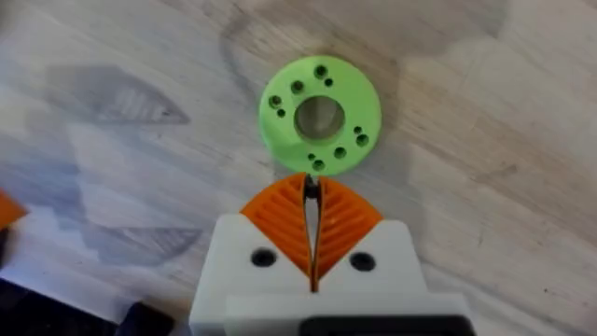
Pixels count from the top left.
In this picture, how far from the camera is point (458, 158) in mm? about 279mm
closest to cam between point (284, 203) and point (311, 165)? point (284, 203)
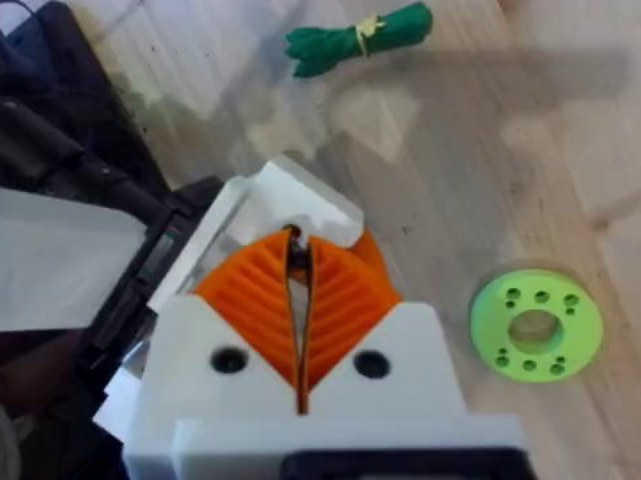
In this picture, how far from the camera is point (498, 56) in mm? about 350mm
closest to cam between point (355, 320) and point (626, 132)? point (355, 320)
